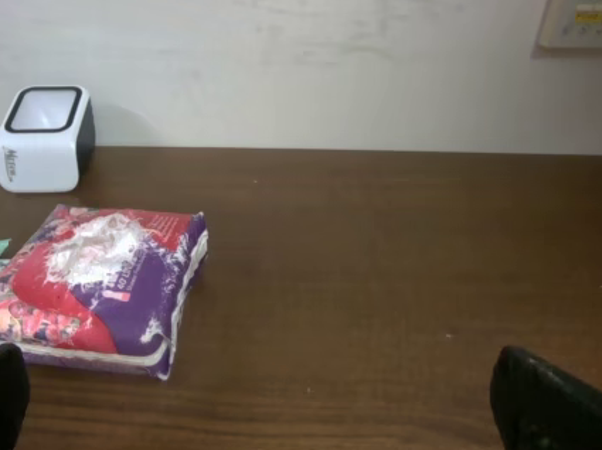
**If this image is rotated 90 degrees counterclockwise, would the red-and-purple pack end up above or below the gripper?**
below

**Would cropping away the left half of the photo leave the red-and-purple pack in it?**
no

